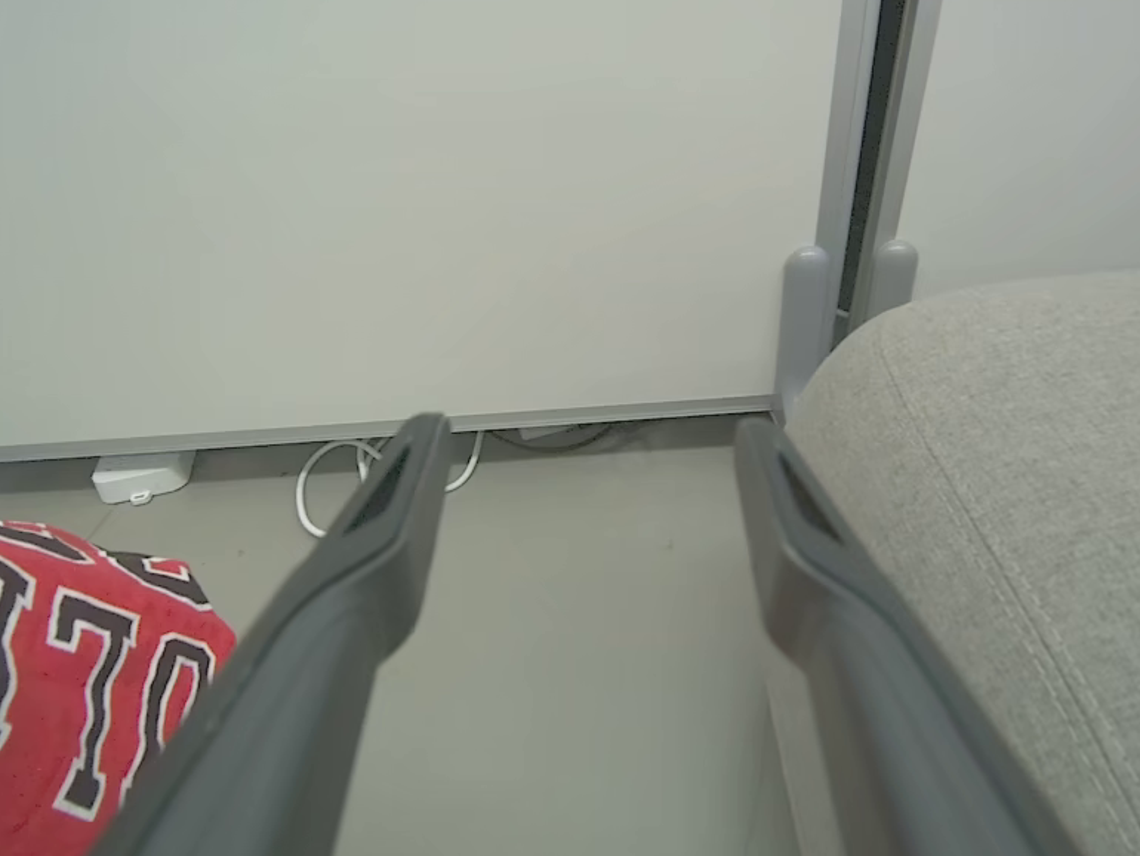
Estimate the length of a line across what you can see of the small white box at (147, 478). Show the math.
Real span ≈ 10.0 cm
Opposite edges: (94, 482), (190, 475)
Apparent span = √((190 - 94)² + (482 - 475)²) = 96 px
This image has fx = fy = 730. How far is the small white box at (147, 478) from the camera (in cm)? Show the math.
Depth = focal length · real span / apparent span = 730 · 10.0 / 96 = 76.0 cm
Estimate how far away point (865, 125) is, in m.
0.598
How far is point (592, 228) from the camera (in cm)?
63.2
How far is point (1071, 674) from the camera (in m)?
0.193
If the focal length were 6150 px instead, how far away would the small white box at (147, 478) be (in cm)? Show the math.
Depth = focal length · real span / apparent span = 6150 · 10.0 / 96 = 640.6 cm
